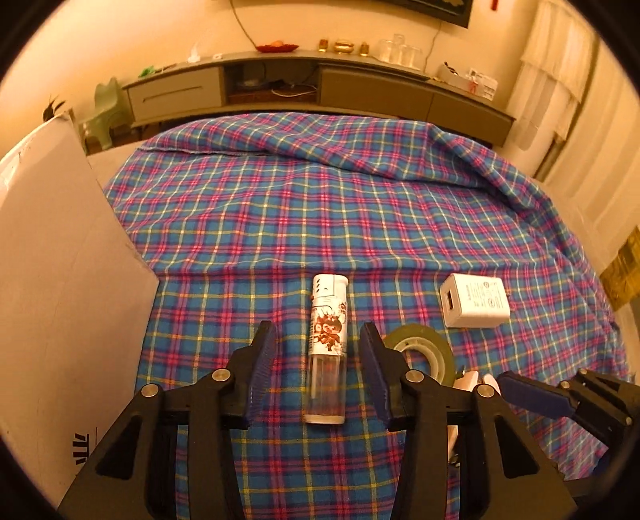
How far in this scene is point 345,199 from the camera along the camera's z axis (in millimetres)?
192

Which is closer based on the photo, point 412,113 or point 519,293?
point 519,293

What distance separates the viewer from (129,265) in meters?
0.104

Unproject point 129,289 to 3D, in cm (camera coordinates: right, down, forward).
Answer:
(-10.0, 1.3, 10.4)

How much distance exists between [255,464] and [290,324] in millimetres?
78

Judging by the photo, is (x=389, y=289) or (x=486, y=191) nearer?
(x=389, y=289)

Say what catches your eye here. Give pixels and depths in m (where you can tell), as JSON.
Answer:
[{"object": "white cardboard box", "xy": [60, 280]}, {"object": "lighter", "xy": [327, 348], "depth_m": 0.114}, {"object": "low cabinet", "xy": [280, 88], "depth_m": 1.073}, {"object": "plaid cloth", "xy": [320, 200], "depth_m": 0.189}, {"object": "white charger", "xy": [474, 300], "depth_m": 0.124}]

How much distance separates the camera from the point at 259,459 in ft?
0.288

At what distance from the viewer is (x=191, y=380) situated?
0.350 feet

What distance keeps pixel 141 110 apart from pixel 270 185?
4.841ft

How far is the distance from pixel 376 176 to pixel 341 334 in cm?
15.9

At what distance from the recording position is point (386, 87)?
0.921 meters

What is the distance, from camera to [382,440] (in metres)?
0.096

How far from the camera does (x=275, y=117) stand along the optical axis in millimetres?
241

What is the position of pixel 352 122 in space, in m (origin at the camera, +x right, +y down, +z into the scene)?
(0.039, -0.156, 0.236)

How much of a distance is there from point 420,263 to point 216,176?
0.187 metres

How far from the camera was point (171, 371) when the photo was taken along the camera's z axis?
0.353 ft

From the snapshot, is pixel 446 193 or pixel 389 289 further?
pixel 446 193
